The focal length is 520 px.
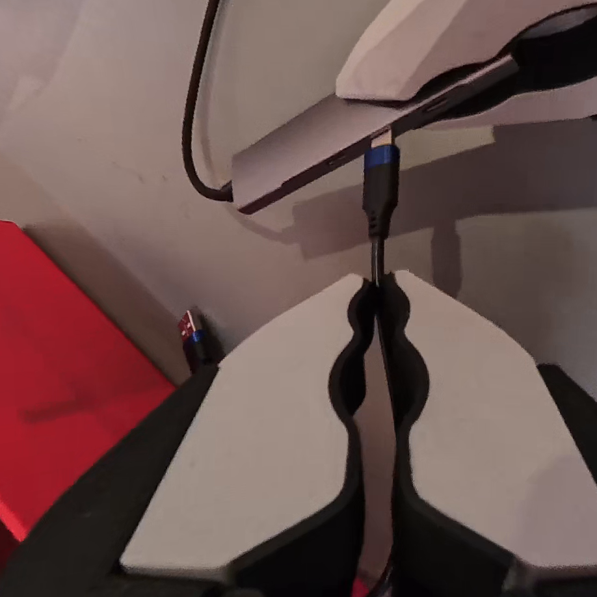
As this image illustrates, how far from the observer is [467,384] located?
8.6cm

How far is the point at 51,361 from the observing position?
22.5 centimetres

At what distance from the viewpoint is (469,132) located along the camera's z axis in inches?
7.28

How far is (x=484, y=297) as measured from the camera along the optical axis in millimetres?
185

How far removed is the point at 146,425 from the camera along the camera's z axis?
87 mm

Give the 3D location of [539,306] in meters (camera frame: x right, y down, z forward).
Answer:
(0.087, 0.003, 0.174)

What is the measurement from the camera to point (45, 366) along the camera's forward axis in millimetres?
221

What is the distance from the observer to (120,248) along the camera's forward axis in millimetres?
277

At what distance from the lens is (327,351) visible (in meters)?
0.099

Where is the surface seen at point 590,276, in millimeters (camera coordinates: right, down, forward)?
(101, -7, 165)

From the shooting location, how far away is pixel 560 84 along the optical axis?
12.6cm
